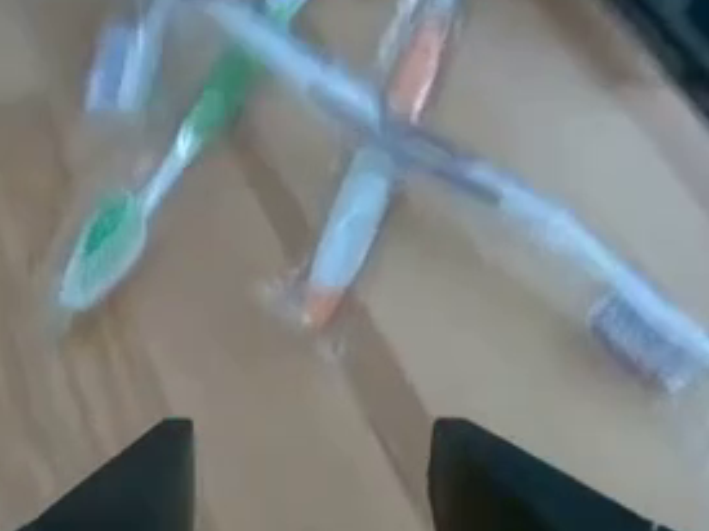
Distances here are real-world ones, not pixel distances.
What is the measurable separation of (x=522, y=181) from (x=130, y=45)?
125 mm

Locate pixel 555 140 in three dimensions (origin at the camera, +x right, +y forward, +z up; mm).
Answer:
(59, 261, 37)

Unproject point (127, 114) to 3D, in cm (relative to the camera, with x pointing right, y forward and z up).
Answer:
(-6.7, 24.1, 4.4)

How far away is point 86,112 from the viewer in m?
0.24

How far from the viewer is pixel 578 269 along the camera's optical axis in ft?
0.76

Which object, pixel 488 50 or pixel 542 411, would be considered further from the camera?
pixel 488 50

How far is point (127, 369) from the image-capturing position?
20.0 cm

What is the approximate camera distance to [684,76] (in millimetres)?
284

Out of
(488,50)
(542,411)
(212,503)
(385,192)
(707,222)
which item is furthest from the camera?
(488,50)

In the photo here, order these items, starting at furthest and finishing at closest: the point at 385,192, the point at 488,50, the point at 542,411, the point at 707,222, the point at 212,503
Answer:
the point at 488,50
the point at 707,222
the point at 385,192
the point at 542,411
the point at 212,503

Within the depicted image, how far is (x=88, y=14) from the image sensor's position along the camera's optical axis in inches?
10.22

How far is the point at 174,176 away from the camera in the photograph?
230 millimetres

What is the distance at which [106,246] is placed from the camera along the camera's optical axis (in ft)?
0.67

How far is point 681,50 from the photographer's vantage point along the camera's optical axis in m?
0.29

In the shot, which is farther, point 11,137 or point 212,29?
point 212,29

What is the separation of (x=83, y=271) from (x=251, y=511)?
72mm

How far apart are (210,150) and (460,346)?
8.9 centimetres

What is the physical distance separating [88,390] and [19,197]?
2.43 inches

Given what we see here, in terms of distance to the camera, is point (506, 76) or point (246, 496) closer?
point (246, 496)

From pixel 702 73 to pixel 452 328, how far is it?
13.3cm

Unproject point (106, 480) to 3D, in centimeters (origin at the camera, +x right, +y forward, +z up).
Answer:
(-2.5, 8.0, -2.1)

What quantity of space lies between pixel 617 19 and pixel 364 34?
8.7cm

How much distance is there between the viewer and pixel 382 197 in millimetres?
233
